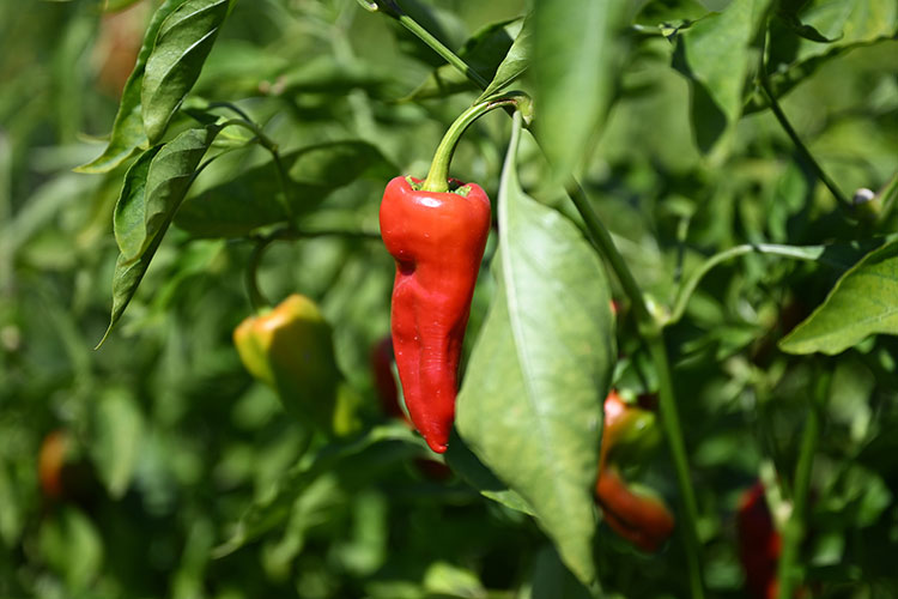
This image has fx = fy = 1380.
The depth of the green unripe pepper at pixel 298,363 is 68cm.
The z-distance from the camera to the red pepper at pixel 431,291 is 54cm.
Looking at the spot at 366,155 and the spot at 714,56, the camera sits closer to the spot at 714,56.
